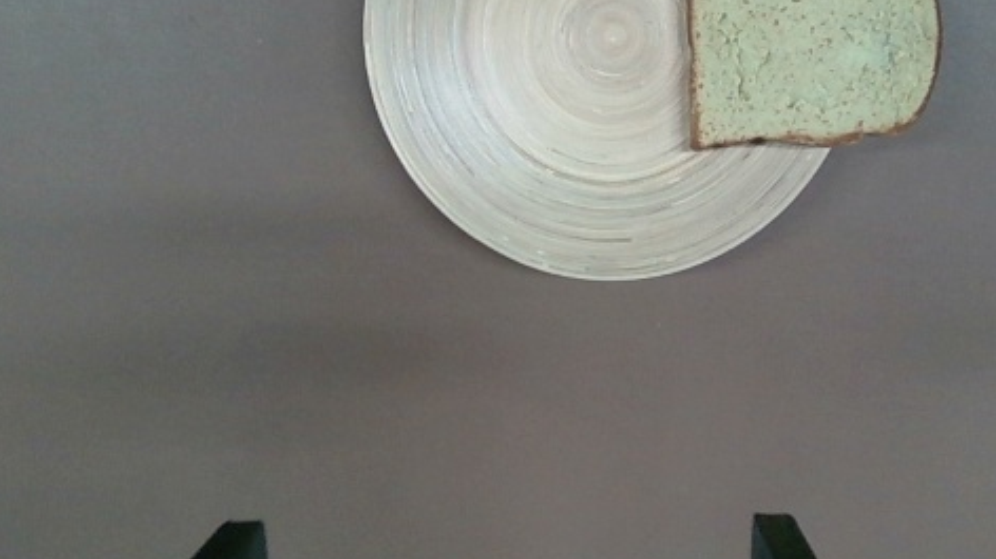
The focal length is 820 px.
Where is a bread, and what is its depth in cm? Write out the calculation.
Pixel: (815, 47)
Opposite edges: (691, 53), (940, 44)
Size in pixels = √((940 - 691)² + (53 - 44)²) = 249 px
Physical size ≈ 14.0 cm
Distance = focal length × physical size / size in pixels = 820 × 14.0 / 249 = 46.1 cm
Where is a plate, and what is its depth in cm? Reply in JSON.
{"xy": [524, 20], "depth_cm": 51.9}
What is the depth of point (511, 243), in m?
0.530
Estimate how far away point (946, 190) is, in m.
0.542
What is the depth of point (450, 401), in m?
0.586
